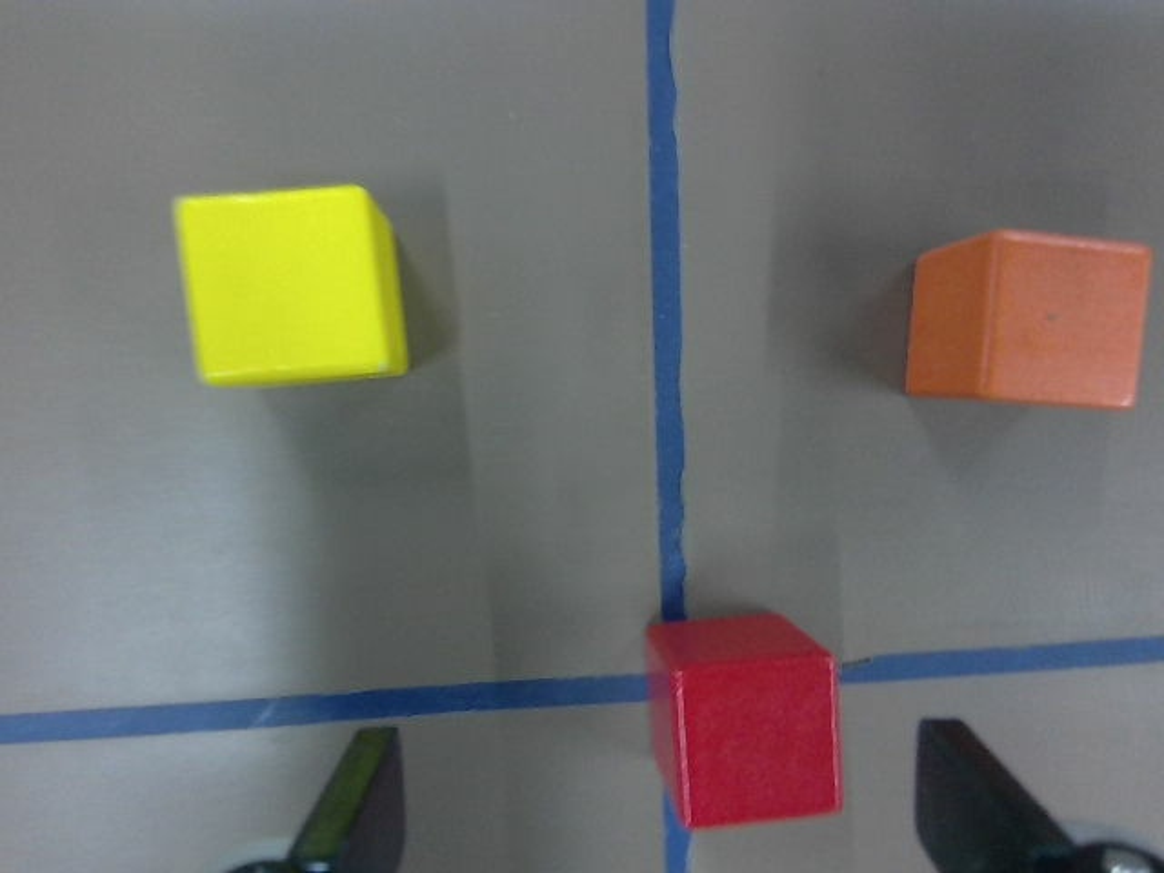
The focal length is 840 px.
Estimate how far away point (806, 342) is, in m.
0.284
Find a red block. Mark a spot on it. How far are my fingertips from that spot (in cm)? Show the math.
Where the fingertips would meet: pixel (652, 742), depth ≈ 16.0 cm
Red block: pixel (746, 728), depth ≈ 24.2 cm
Forward = object depth − fingertip depth = 24.2 − 16.0 = 8.2 cm
Right of the fingertips ≈ 3.3 cm
Down from the fingertips ≈ 2.5 cm
Distance = √(forward² + right² + down²) = √(8.2² + 3.3² + 2.5²) = 9.2 cm
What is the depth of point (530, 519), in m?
0.280
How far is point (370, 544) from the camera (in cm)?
27.5
